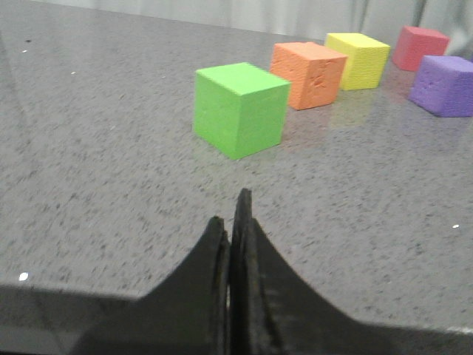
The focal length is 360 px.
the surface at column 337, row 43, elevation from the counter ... 53 mm
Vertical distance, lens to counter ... 167 mm
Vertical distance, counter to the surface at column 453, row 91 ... 34 mm
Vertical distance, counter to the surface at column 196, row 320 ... 110 mm
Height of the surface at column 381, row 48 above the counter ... 56 mm
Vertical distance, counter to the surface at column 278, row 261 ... 99 mm
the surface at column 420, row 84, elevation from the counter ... 26 mm
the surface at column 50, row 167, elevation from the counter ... 0 mm
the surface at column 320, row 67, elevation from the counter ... 50 mm
